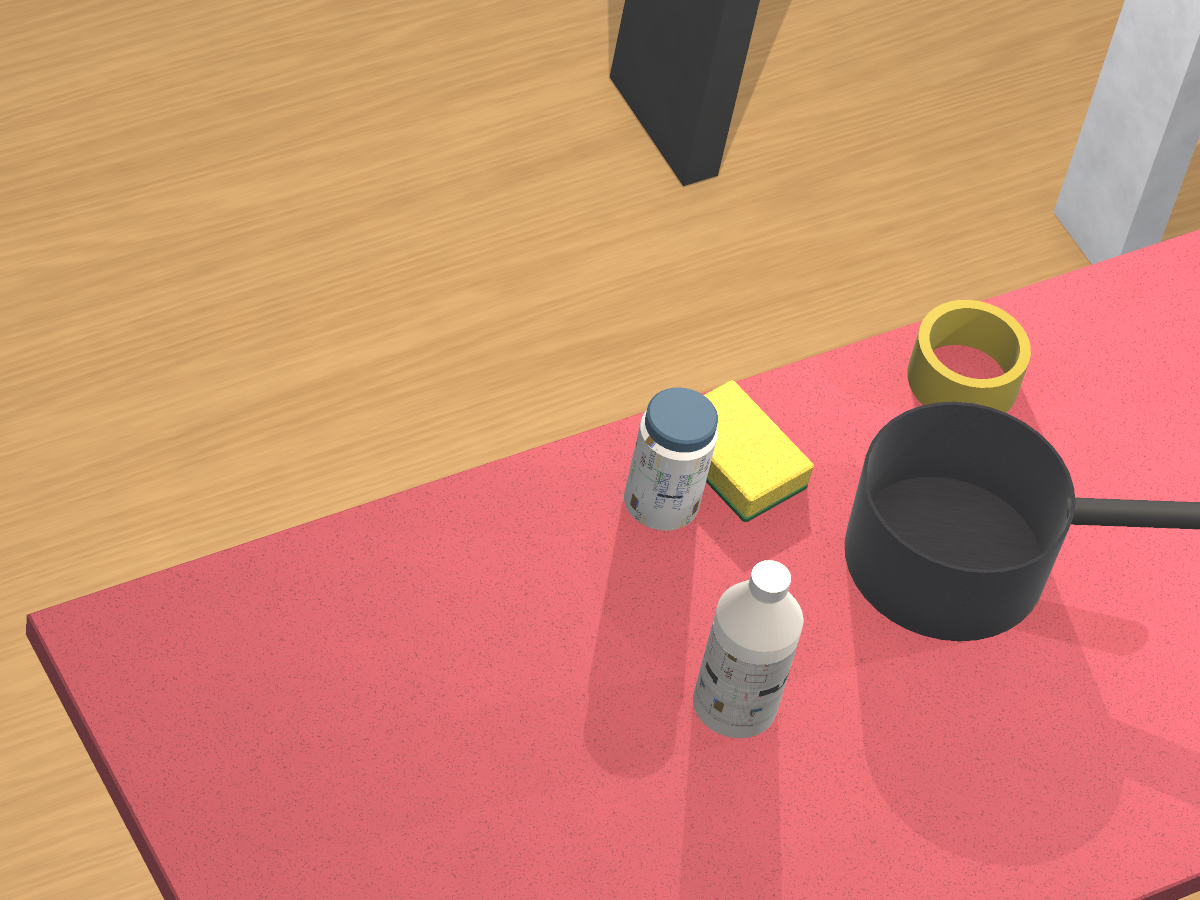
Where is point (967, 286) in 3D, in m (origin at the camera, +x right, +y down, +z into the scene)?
(0.424, -0.189, 4.806)

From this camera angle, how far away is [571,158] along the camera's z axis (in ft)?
15.895

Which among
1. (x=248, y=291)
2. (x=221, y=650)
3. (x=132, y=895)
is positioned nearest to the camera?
(x=221, y=650)

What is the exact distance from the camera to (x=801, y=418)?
3420 millimetres

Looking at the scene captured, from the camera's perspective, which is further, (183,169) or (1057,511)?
(183,169)

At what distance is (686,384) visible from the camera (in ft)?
15.276

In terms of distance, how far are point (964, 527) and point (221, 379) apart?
4.601 feet

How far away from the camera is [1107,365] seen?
11.490ft

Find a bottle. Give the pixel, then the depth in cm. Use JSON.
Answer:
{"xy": [749, 653], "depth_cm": 312.6}

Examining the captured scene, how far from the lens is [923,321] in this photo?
3.440m

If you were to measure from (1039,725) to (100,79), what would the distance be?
6.310 ft

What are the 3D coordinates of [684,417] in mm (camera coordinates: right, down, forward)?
(66, -25, 3251)

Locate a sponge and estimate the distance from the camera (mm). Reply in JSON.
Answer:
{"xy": [752, 456], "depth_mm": 3347}

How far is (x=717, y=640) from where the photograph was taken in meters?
3.144

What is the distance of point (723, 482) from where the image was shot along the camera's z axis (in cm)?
334.1

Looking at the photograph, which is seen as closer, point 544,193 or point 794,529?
point 794,529

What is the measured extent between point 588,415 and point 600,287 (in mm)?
189

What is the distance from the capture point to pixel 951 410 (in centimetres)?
333.2

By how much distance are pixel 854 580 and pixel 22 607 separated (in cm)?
130.3
